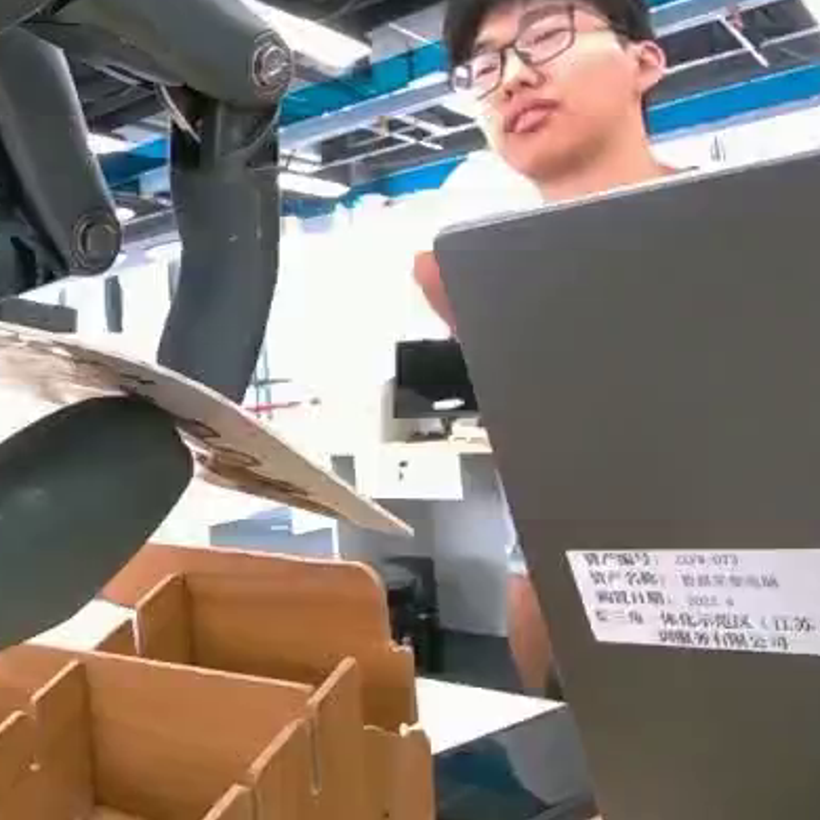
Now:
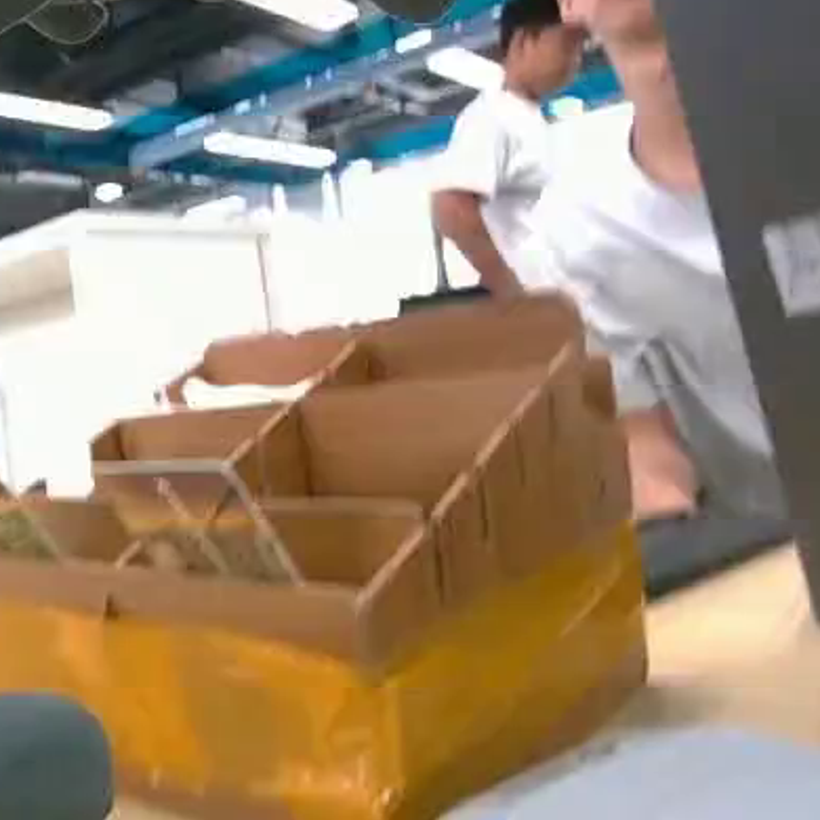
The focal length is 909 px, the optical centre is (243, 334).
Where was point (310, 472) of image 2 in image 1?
[92, 739]
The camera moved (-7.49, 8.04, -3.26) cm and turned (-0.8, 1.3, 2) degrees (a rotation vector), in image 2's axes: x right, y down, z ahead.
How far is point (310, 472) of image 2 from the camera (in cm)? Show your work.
In image 1: (92, 739)
Lens distortion: small
Without the rotation = (92, 739) rotated by (0.8, -1.3, -2) degrees = (86, 731)
Shift in y = 731 - 472 = 259 px
Pixels from centre = 731 - 334 = 397 px
Depth = (focal length * move down - pixels from centre * move ahead) / shift = (909 * 8.04 - 397 * (-3.26)) / 259 = (7308.36 - (-1294.22)) / 259 = 8602.58 / 259 = 33.2 cm
